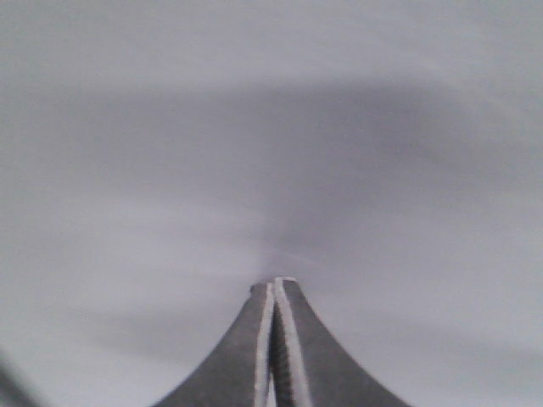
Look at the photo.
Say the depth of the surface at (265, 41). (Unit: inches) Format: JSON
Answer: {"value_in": 5}
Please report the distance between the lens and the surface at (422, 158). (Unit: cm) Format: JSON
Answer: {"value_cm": 12}
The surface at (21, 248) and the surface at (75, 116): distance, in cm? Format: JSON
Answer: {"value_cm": 6}
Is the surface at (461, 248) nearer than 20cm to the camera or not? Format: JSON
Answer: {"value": true}
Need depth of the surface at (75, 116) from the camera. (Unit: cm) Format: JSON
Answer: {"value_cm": 14}
